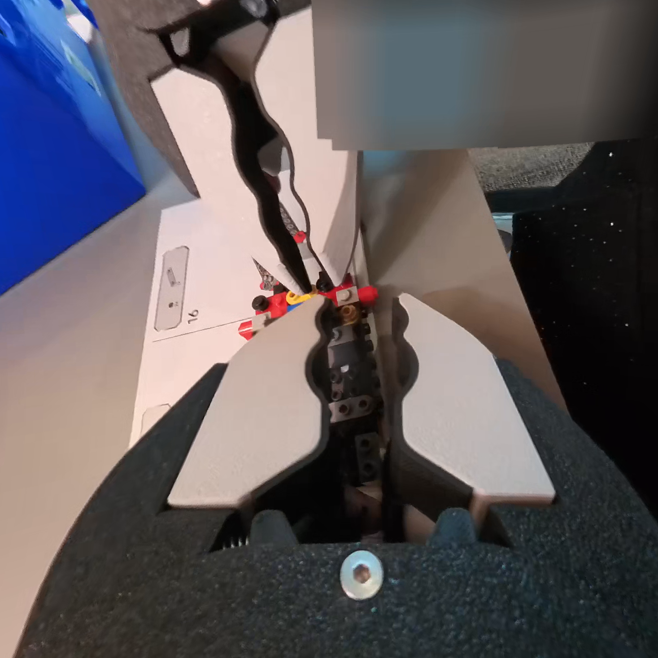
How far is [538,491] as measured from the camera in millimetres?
61

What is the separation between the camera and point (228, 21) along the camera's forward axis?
12.7cm

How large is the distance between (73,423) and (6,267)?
13.4 centimetres

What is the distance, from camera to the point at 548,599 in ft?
0.147

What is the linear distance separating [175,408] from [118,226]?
0.226m

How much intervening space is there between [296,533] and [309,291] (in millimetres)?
96

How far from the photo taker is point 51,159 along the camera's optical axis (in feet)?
0.732

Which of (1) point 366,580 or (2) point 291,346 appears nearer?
(1) point 366,580

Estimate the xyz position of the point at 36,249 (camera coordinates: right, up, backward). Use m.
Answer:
(-0.194, 0.054, -0.263)

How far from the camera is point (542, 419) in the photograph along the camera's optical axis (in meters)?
0.073

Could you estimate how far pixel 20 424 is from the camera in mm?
220

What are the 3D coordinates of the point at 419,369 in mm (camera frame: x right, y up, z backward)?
(23, -10, -90)

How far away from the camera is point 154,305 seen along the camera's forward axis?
22.0 cm

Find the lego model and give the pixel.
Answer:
(352, 363)

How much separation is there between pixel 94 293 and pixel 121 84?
143 mm

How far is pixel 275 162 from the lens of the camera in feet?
0.581

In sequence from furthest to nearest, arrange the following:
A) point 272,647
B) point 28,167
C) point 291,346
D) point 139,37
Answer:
point 28,167 → point 139,37 → point 291,346 → point 272,647

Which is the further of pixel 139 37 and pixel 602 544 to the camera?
pixel 139 37
